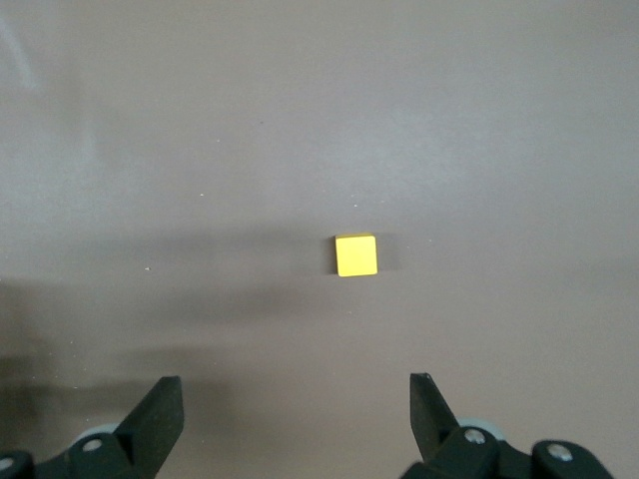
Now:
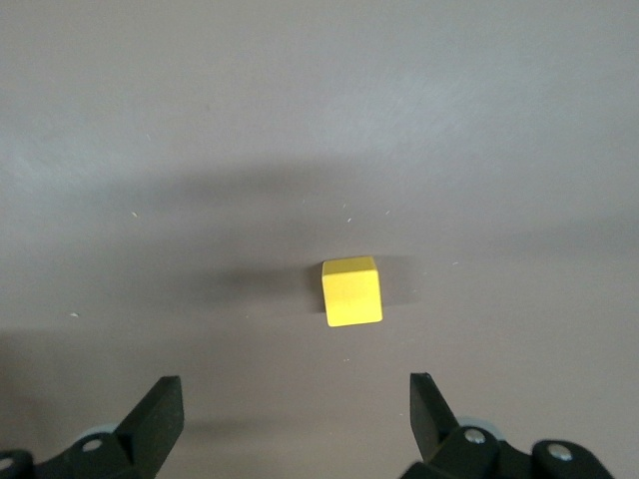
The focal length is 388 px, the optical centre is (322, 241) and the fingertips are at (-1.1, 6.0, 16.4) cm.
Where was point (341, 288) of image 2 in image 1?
[348, 246]
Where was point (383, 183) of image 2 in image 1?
[381, 180]
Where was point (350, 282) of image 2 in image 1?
[355, 243]
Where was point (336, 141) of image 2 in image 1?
[347, 149]
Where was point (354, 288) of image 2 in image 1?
[358, 247]
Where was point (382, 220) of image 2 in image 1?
[380, 207]
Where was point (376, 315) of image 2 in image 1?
[373, 269]
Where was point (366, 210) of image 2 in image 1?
[368, 199]
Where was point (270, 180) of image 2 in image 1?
[296, 173]
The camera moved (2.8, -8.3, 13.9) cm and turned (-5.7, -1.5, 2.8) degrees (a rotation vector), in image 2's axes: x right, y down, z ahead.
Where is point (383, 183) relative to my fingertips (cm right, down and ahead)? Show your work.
In image 1: (381, 180)
Lens distortion: small
With the camera's turn undone = (381, 180) rotated by (5.7, 1.5, -2.8) degrees = (389, 136)
Disparity in y = 136 - 183 = -47 px
Pixels from centre = 136 - 241 = -105 px
Depth = (focal length · move down - pixels from centre · move ahead) / disparity = (388 · (-8.3) - (-105) · 13.9) / (-47) = (-3220.4 - (-1459.5)) / (-47) = -1760.9 / (-47) = 37.5 cm
Right of the camera = (x - centre x) · depth / focal length = (383 - 322) · 37.5 / 388 = 5.9 cm
Down from the camera = (y - centre y) · depth / focal length = (183 - 241) · 37.5 / 388 = -5.6 cm
From the fingertips = (right, down, depth) - fingertips = (5.9, -5.6, 37.5) - (-1.1, 6.0, 16.4) = (7.0, -11.6, 21.1) cm
Between the fingers? no
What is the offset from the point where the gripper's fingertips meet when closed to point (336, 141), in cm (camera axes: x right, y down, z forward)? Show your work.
In image 1: (347, 149)
Lens distortion: small
With the camera's turn undone = (347, 149) rotated by (5.7, 1.5, -2.8) degrees = (352, 105)
Disparity in y = 105 - 141 = -36 px
Pixels from centre = 105 - 241 = -136 px
Depth = (focal length · move down - pixels from centre · move ahead) / disparity = (388 · (-8.3) - (-136) · 13.9) / (-36) = (-3220.4 - (-1890.4)) / (-36) = -1330 / (-36) = 36.9 cm
Right of the camera = (x - centre x) · depth / focal length = (336 - 322) · 36.9 / 388 = 1.3 cm
Down from the camera = (y - centre y) · depth / focal length = (141 - 241) · 36.9 / 388 = -9.5 cm
From the fingertips = (right, down, depth) - fingertips = (1.3, -9.5, 36.9) - (-1.1, 6.0, 16.4) = (2.4, -15.5, 20.5) cm
Between the fingers? no
